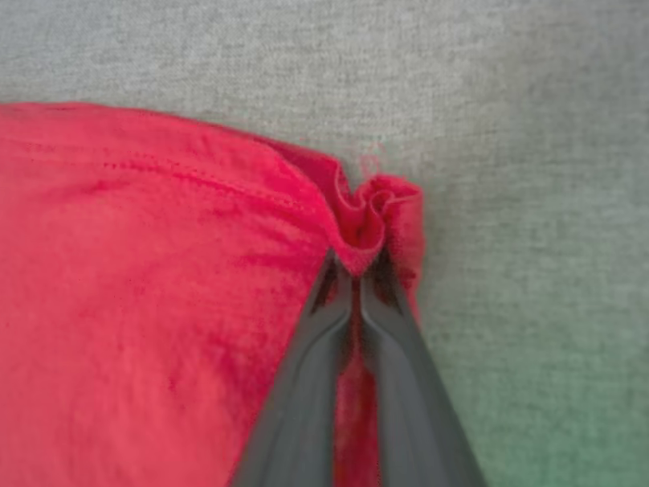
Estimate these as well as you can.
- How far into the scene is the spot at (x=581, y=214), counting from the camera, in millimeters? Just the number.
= 90
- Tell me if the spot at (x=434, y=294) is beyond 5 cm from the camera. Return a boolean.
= True
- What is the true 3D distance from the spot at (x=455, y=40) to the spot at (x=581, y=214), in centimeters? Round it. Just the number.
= 6
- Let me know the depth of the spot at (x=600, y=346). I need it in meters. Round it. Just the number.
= 0.09
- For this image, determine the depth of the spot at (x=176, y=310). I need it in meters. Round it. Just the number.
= 0.11
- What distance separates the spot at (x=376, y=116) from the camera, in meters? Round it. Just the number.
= 0.11
